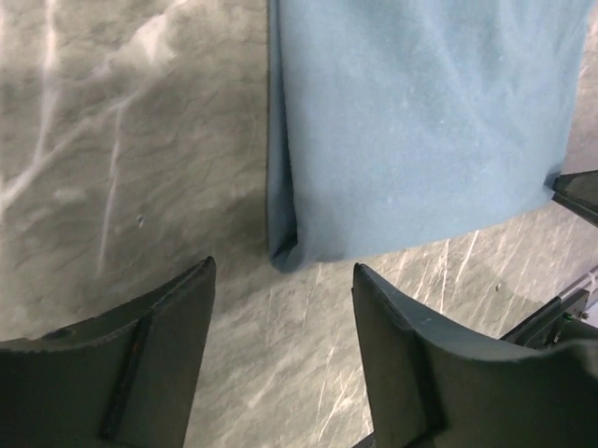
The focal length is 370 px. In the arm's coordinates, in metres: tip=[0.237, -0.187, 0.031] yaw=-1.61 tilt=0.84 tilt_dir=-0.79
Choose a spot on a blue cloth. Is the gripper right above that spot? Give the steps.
Blue cloth: pixel (422, 112)
Spot straight below the gripper: (255, 253)
Gap right in the image: about 0.098 m
Gap up in the image: about 0.062 m
Image right, in the arm's axes = (cos(yaw), sin(yaw)) = (cos(-1.61), sin(-1.61)) = (-0.039, -0.999)
Image up, in the arm's axes = (-sin(yaw), cos(yaw)) = (0.999, -0.039)
Move = gap right * image right + gap up * image up = 0.098 * (-0.039, -0.999) + 0.062 * (0.999, -0.039) = (0.058, -0.100) m
New position = tip + move = (0.237, -0.187) + (0.058, -0.100) = (0.295, -0.287) m
Distance to move = sqrt(0.058^2 + (-0.100)^2) = 0.116 m
Lined up (within 0.02 m)? 0.116 >= 0.02, so no
